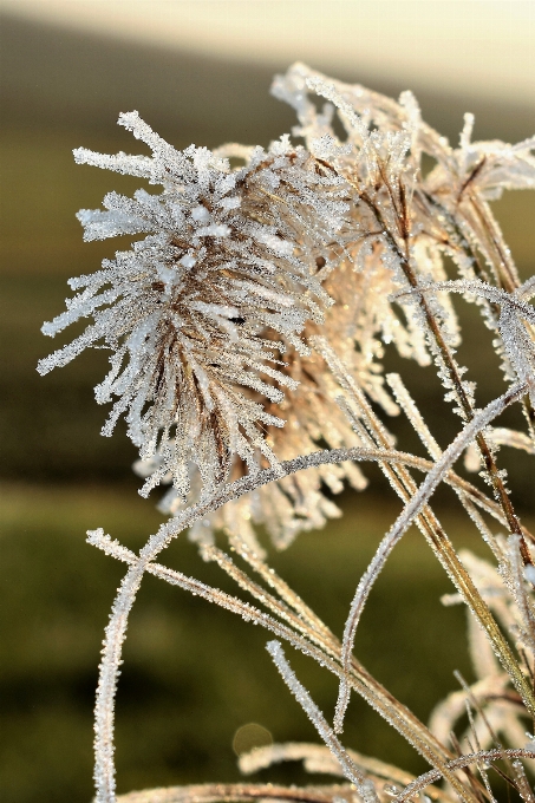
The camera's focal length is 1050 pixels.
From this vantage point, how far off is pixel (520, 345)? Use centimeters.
16.8 centimetres.
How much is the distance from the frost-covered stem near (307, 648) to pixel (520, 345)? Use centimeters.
6.1 centimetres.
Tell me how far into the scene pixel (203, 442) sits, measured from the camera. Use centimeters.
16.8 centimetres.
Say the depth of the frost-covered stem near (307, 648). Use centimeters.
17.4 centimetres.
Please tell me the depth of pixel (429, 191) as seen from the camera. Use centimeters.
19.9 centimetres.
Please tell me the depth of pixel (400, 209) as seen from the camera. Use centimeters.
18.1 centimetres.
